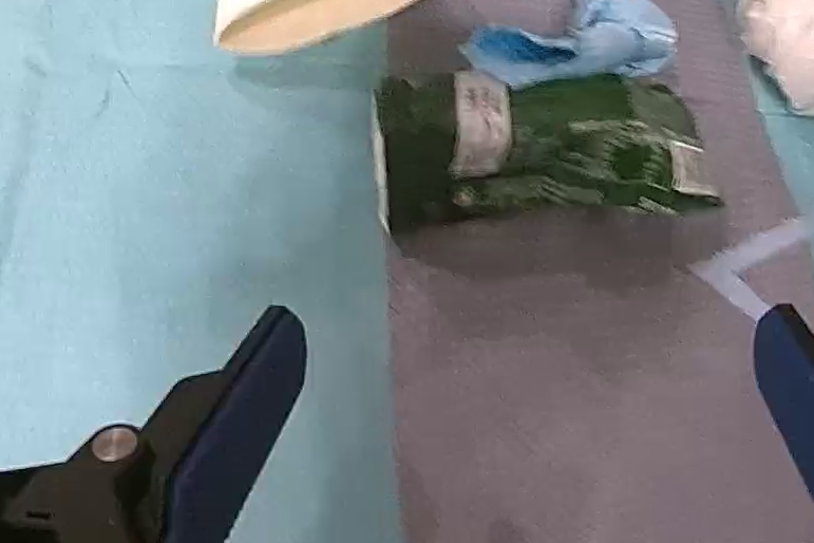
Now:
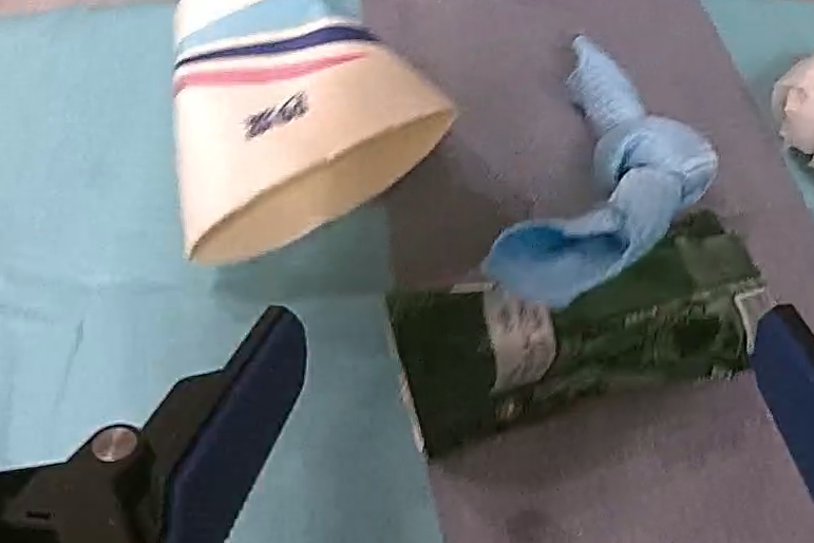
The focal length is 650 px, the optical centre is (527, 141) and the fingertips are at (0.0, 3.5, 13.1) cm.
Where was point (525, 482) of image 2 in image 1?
[471, 277]
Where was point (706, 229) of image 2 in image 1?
[656, 88]
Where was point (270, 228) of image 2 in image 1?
[289, 30]
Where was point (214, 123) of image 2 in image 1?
out of view
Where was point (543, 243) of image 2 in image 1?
[513, 47]
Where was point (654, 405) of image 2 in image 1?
[592, 227]
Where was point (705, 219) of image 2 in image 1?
[659, 87]
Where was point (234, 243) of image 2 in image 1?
[256, 38]
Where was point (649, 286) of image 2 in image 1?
[596, 103]
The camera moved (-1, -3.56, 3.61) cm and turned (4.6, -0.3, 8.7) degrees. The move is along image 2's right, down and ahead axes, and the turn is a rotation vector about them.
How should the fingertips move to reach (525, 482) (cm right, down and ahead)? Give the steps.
Same point in image 1: (471, 277)
Lens distortion: too large to triangulate
Depth by eye ≈ 16.6 cm
Right of the camera ≈ -0.1 cm
Down from the camera ≈ 9.6 cm
Offset = (right, down, depth) - fingertips = (-0.1, 9.6, 16.6) - (0.0, 3.5, 13.1) = (-0.1, 6.1, 3.5) cm
Would the fingertips close on that exact spot? no
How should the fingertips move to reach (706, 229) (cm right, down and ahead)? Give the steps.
Same point in image 1: (656, 88)
Lens distortion: small
Corrected for the turn = (656, 88) rotated by (-4.6, 0.3, -8.7) degrees = (653, 121)
Parallax in y = 121 - 229 = -108 px
Pixels from centre = 121 - 141 = -20 px
Depth = (focal length · move down - pixels from centre · move ahead) / parallax = (650 · (-3.56) - (-20) · 3.61) / (-108) = (-2314 - (-72.2)) / (-108) = -2241.8 / (-108) = 20.8 cm
Right of the camera ≈ 5.9 cm
Down from the camera ≈ 2.9 cm
Offset = (right, down, depth) - fingertips = (5.9, 2.9, 20.8) - (0.0, 3.5, 13.1) = (5.9, -0.6, 7.7) cm
Would the fingertips close on that exact spot? no
